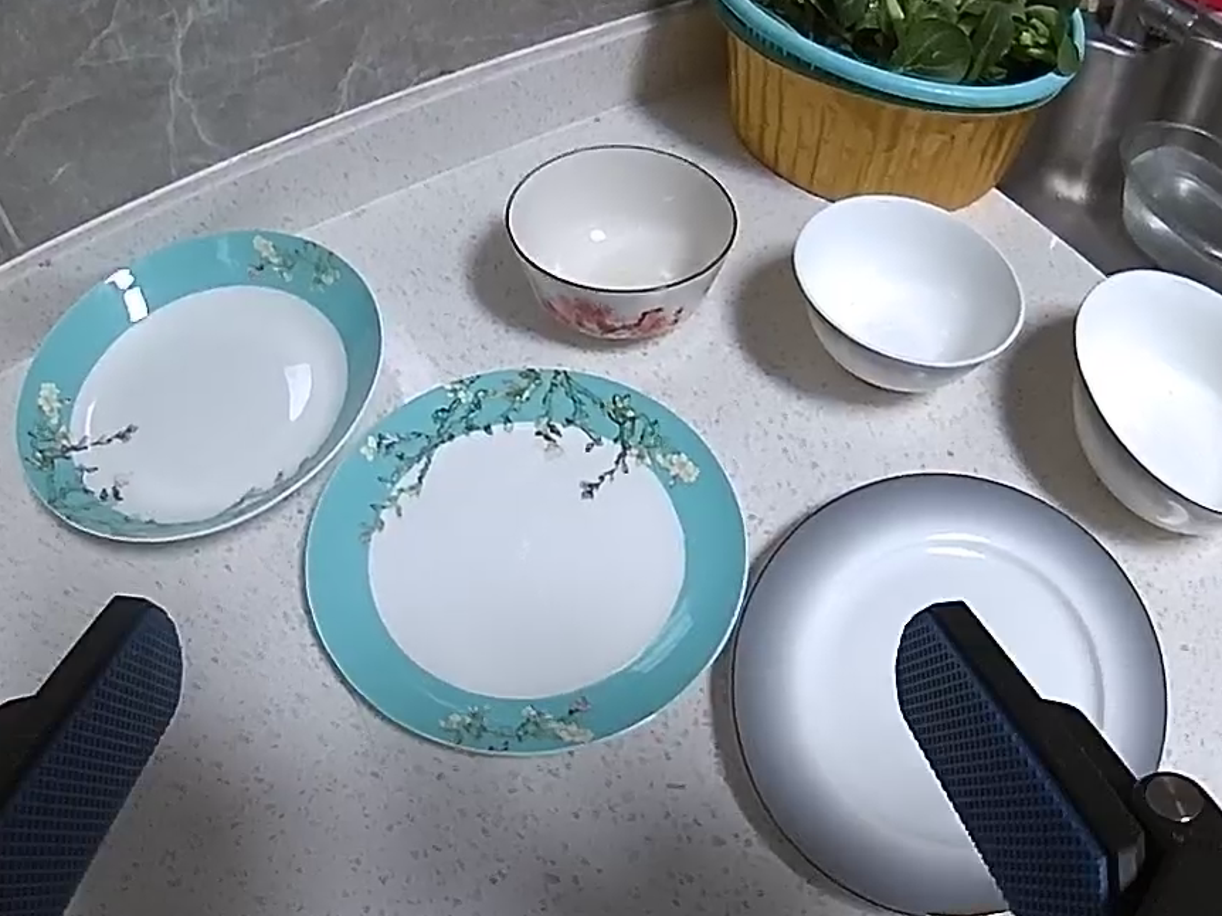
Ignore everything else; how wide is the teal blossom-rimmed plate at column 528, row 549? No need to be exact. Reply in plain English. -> Somewhere near 18 centimeters.
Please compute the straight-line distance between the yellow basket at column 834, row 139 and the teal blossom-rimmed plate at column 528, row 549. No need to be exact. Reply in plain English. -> About 29 centimeters, straight-line.
